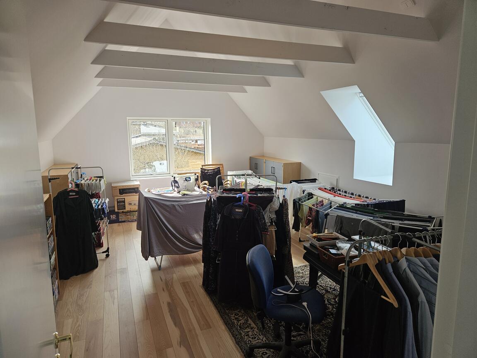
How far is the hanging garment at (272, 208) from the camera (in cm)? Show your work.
Edge pixels: (275, 196), (267, 224)
True size ≈ 29.7 cm
Apparent size = sqrt((275 - 267)^2 + (224 - 196)^2) = 29 px
Focal length ≈ 320 px
Depth = focal length * true size / apparent size = 320 * 29.7 / 29 = 327.7 cm
